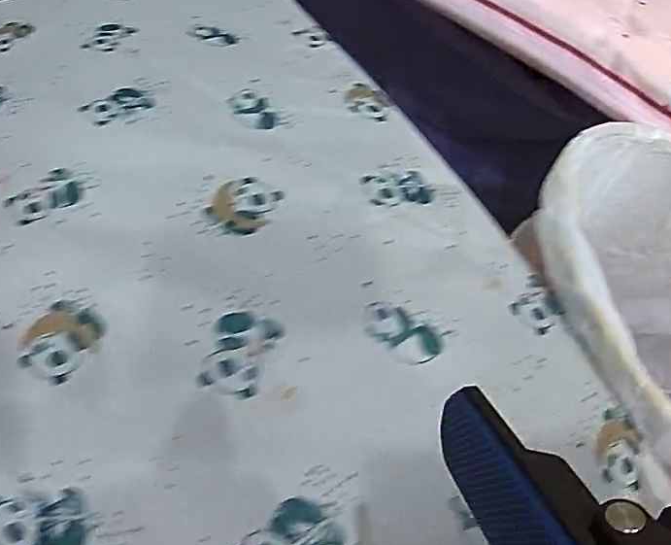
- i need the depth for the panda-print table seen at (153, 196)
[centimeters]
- In this image, the depth of the panda-print table seen at (153, 196) is roughly 25.8 centimeters.
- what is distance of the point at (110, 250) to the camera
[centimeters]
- The camera is separated from the point at (110, 250) by 23.6 centimeters.
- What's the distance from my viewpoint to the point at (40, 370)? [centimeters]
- In camera coordinates, the point at (40, 370) has a depth of 19.7 centimeters.
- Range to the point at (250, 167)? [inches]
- In this image, the depth of the point at (250, 167) is roughly 11.1 inches.
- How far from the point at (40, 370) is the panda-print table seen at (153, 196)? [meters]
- The panda-print table seen at (153, 196) and the point at (40, 370) are 0.097 meters apart.
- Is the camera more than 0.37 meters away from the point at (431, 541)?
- Nope.
